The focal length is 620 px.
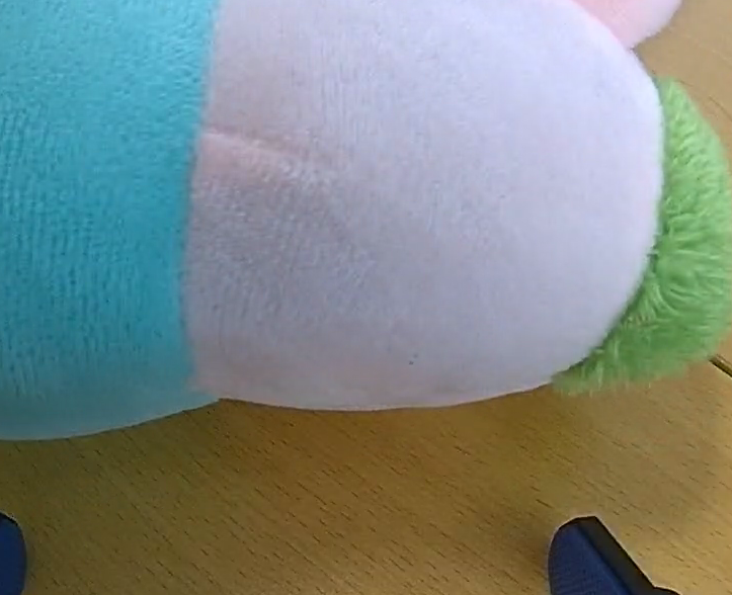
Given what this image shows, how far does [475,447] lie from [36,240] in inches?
3.65

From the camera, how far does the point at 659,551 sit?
11.2 cm

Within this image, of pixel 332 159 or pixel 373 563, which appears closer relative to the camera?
pixel 332 159

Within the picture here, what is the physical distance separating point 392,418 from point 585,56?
81 millimetres

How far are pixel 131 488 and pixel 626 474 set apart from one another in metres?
0.102

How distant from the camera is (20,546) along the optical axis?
0.092 m

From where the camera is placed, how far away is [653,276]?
79mm

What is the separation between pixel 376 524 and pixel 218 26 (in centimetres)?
8.8

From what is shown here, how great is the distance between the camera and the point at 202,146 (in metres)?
0.063

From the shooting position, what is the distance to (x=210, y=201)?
0.065m

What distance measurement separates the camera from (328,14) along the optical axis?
0.063 metres

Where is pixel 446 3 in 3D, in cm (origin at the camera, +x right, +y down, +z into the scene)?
(1.0, -3.4, 6.6)

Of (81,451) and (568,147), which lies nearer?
(568,147)

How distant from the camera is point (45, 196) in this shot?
2.37 inches

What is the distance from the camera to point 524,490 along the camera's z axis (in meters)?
0.118

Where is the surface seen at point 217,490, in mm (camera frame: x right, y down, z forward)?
(-28, 36, 111)

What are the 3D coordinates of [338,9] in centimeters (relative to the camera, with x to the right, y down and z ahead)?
(-0.2, -3.2, 6.4)

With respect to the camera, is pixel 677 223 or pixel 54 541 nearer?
pixel 677 223

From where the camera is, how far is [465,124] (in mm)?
66

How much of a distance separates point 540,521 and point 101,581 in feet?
0.276

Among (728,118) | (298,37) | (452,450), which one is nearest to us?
(298,37)

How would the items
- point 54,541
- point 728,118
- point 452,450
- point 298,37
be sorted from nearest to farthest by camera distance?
point 298,37 → point 54,541 → point 452,450 → point 728,118
